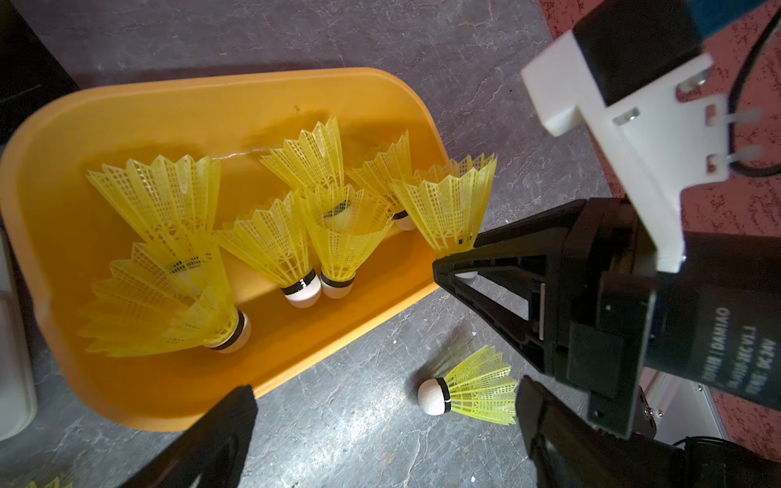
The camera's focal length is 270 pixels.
Does the TCP fall short of the loose shuttlecock located at [469, 389] after 5.9 cm along its heading?
1. No 2. Yes
=> 2
How far must the arm move sideways so the gripper is aligned with the loose shuttlecock located at [469, 389]?
1. left: 7.2 cm 2. right: 7.2 cm
=> 2
